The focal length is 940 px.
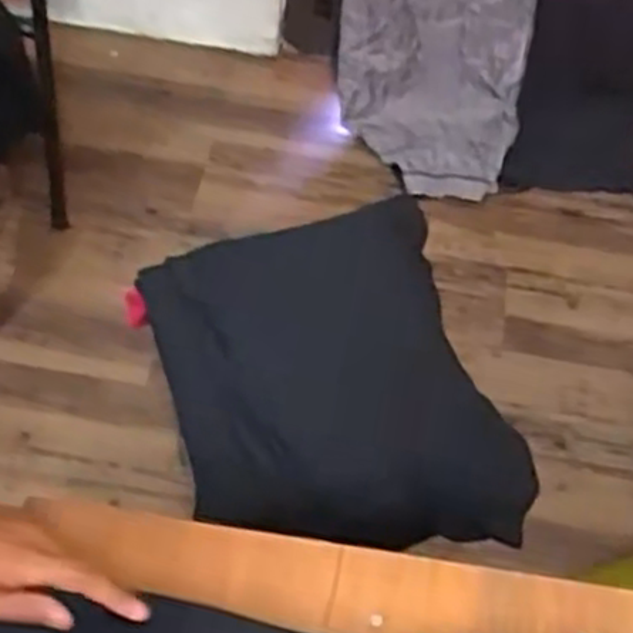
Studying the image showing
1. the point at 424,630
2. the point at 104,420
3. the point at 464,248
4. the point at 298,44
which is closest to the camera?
the point at 424,630

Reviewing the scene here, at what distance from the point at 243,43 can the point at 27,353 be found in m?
0.89

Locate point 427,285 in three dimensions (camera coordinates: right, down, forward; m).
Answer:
(0.138, -0.040, 1.163)

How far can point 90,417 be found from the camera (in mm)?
1597

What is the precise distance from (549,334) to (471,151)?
42.6 cm

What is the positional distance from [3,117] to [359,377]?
867 mm

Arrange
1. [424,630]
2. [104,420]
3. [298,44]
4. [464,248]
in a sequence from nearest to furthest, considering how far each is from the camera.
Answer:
[424,630]
[104,420]
[464,248]
[298,44]

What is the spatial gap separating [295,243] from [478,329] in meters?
0.74

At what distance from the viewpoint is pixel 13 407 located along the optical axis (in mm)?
1608

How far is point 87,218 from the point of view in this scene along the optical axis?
6.018 feet

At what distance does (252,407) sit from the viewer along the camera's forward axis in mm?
1067

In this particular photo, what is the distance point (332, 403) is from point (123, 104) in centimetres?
115.8

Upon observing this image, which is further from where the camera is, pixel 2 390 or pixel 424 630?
pixel 2 390

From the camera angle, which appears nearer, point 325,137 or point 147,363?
point 147,363

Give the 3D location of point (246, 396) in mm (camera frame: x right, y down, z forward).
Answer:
(-79, 88, 1073)

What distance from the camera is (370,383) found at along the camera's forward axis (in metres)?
1.08

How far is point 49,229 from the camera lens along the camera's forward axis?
1.79 meters

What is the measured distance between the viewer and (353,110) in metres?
2.03

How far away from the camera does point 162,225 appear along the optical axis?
1.85m

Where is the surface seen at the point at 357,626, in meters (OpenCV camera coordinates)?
(0.030, 0.224, 0.703)

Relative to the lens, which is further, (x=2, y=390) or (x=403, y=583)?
(x=2, y=390)

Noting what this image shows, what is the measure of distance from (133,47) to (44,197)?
42.5 centimetres

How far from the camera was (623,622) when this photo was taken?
2.299 ft
